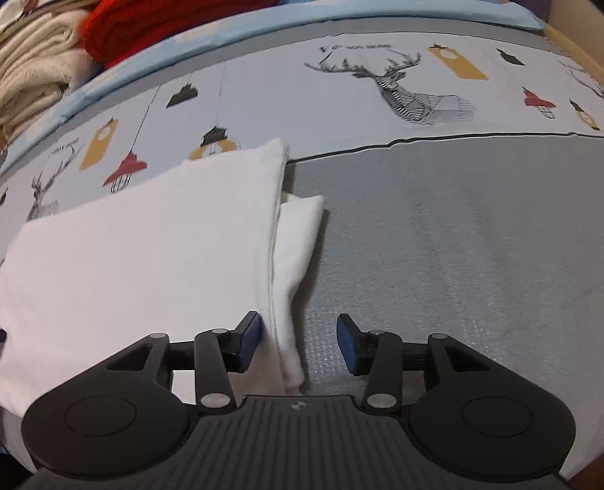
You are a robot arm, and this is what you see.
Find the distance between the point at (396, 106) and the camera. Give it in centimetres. 27.7 cm
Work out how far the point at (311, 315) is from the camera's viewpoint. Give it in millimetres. 192 mm
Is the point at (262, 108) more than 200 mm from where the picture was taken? yes
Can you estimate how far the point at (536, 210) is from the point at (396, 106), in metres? 0.189 m
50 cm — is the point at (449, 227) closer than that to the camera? yes
